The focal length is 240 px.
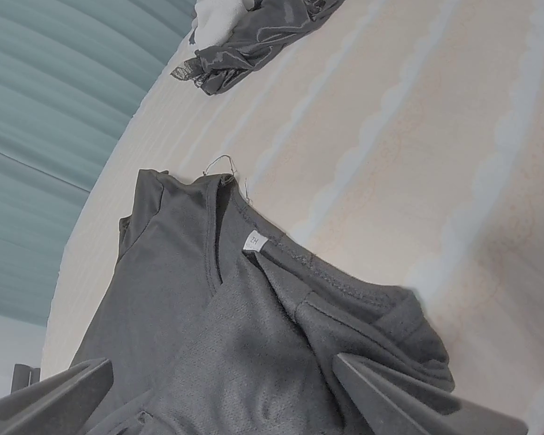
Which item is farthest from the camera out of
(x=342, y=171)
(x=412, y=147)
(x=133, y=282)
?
(x=133, y=282)

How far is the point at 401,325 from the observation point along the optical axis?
0.305 ft

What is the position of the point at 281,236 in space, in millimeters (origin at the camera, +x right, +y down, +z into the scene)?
(6, 12, 158)

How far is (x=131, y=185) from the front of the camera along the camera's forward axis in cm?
48.8

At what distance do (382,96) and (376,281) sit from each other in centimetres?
12.2

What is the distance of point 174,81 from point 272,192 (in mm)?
653

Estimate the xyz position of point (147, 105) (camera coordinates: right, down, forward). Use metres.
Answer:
(-0.482, -0.466, 0.858)

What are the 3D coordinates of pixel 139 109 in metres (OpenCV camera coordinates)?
(-0.592, -0.520, 0.983)

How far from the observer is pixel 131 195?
0.451 m

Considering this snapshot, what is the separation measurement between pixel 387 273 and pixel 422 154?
0.221 feet

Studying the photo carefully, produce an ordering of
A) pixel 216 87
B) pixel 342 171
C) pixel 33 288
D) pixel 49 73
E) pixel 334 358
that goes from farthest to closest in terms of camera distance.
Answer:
1. pixel 33 288
2. pixel 49 73
3. pixel 216 87
4. pixel 342 171
5. pixel 334 358

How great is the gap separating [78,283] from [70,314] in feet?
0.309

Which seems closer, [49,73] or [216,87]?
[216,87]

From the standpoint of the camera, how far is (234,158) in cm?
24.4

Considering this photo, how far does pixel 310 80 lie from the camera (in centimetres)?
21.7

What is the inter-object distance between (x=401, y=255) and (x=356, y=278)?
0.025m

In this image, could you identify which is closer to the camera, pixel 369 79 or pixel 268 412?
pixel 268 412

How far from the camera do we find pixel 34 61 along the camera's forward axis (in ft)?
2.714

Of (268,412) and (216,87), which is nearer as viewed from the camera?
(268,412)

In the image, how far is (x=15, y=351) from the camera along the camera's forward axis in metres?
1.218

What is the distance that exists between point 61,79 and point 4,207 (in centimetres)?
98.6

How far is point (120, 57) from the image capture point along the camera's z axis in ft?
3.677

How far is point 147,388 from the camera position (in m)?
0.172
